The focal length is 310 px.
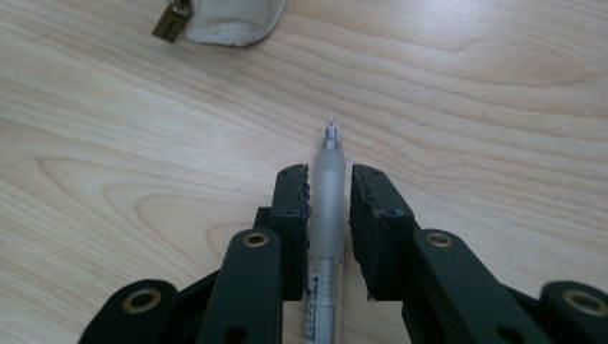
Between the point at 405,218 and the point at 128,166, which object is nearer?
the point at 405,218

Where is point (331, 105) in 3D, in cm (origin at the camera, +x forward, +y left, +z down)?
(13.3, -1.3, -2.9)

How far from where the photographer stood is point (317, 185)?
98mm

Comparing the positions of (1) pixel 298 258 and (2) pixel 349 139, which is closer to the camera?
(1) pixel 298 258

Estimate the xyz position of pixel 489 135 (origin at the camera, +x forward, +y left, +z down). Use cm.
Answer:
(12.8, -7.8, -1.6)

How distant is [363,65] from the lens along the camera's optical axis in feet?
0.462

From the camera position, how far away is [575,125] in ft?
0.426

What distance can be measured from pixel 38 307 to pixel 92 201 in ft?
0.125

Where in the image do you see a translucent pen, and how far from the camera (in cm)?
(327, 151), 10.2 cm

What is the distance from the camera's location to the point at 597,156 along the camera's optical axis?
12.5 cm

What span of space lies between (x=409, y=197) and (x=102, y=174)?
0.120 m

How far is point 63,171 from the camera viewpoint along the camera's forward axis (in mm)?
122

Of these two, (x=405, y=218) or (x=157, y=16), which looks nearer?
(x=405, y=218)

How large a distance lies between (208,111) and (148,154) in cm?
3.0

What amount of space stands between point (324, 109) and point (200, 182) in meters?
0.059

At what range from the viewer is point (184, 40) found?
146 millimetres

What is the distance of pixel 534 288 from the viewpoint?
10.7cm

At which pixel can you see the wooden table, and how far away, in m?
[504,108], 0.133 m

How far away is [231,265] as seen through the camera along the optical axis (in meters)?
0.061
